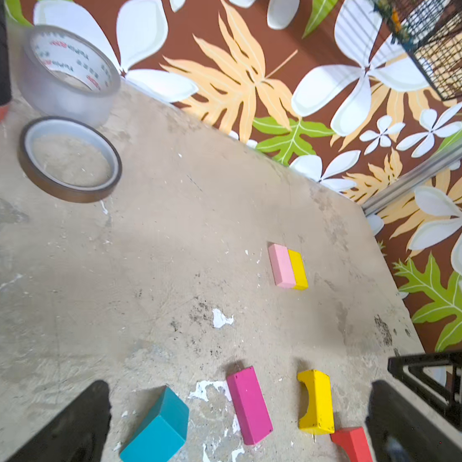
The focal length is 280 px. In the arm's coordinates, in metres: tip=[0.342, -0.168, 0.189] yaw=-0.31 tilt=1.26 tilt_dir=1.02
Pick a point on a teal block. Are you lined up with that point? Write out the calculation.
Teal block: at (159, 437)
Spot straight below the gripper: (87, 453)
Offset right in the picture: about 0.043 m
Offset up in the picture: about 0.010 m
Picture right, in the arm's axes = (cos(yaw), sin(yaw)) = (cos(-0.31), sin(-0.31)) = (0.952, -0.305)
Picture up, in the arm's axes = (-sin(yaw), cos(yaw)) = (0.305, 0.952)
Move = offset right * picture right + offset up * picture up = 0.043 * (0.952, -0.305) + 0.010 * (0.305, 0.952) = (0.044, -0.004) m
New position = tip + move = (0.342, -0.168) + (0.044, -0.004) = (0.386, -0.172) m
Distance to move = sqrt(0.044^2 + (-0.004)^2) = 0.044 m
Lined up (within 0.02 m)? 0.044 >= 0.02, so no
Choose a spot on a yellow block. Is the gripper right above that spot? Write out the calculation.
Yellow block: at (315, 423)
Spot straight below the gripper: (87, 453)
Offset right in the picture: about 0.218 m
Offset up in the picture: about 0.034 m
Picture right, in the arm's axes = (cos(yaw), sin(yaw)) = (cos(-0.31), sin(-0.31)) = (0.952, -0.305)
Picture up, in the arm's axes = (-sin(yaw), cos(yaw)) = (0.305, 0.952)
Move = offset right * picture right + offset up * picture up = 0.218 * (0.952, -0.305) + 0.034 * (0.305, 0.952) = (0.218, -0.034) m
New position = tip + move = (0.342, -0.168) + (0.218, -0.034) = (0.560, -0.202) m
Distance to move = sqrt(0.218^2 + (-0.034)^2) = 0.221 m
Lined up (within 0.02 m)? 0.221 >= 0.02, so no
